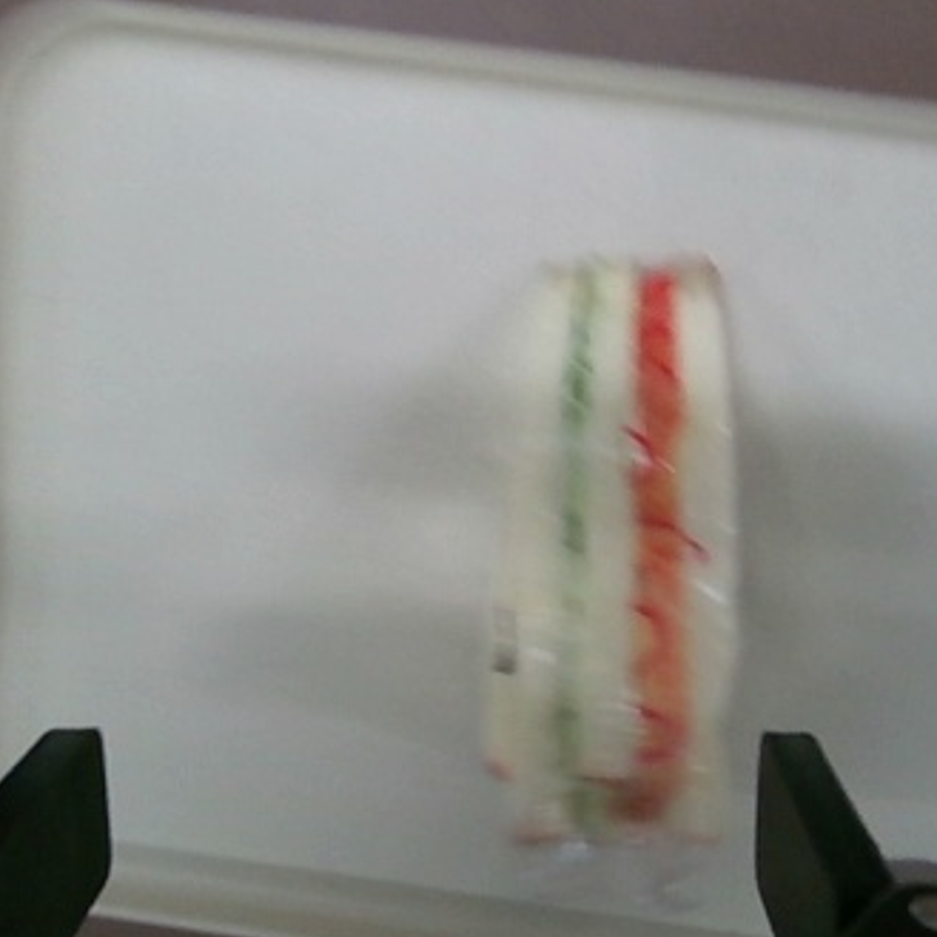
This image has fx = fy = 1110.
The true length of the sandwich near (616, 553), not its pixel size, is 15.4 centimeters.
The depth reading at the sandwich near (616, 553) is 28.6 centimeters.
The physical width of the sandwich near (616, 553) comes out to 6.5 centimeters.
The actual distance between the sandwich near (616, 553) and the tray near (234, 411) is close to 11.5 centimeters.
